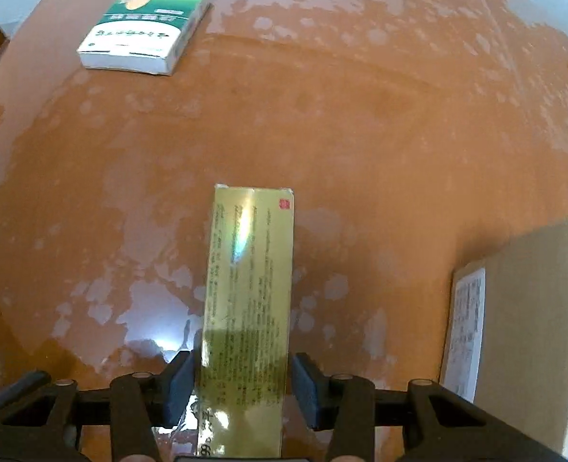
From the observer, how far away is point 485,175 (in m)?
0.227

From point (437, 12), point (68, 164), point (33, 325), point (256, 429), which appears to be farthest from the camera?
point (437, 12)

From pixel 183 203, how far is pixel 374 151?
0.390ft

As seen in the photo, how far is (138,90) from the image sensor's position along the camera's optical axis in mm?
206

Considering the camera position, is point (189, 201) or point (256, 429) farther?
point (189, 201)

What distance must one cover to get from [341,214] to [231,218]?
8.2cm

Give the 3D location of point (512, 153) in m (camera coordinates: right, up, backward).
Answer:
(0.185, 0.068, -0.241)

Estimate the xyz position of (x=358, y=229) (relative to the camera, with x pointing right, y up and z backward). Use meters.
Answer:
(0.042, 0.002, -0.197)

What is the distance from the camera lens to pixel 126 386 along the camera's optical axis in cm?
7.7

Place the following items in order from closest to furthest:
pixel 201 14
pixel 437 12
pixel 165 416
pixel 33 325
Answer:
pixel 165 416, pixel 33 325, pixel 201 14, pixel 437 12

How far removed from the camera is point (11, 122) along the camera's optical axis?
188mm

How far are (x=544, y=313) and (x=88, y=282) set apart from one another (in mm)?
207

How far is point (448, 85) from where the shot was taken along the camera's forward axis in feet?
0.819

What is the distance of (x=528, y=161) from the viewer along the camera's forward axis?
0.242 m

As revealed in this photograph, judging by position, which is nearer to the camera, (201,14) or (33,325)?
(33,325)

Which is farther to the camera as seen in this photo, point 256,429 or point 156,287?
point 156,287

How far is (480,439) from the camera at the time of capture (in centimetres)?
5.5

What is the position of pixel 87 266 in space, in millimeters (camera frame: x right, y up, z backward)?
(-103, -16, -168)

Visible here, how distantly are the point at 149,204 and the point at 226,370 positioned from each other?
104mm

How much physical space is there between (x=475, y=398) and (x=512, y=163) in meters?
0.194

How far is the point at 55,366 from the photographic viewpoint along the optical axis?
0.487ft

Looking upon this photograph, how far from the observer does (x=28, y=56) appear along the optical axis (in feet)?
0.686

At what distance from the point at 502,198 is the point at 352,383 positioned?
20.8 centimetres
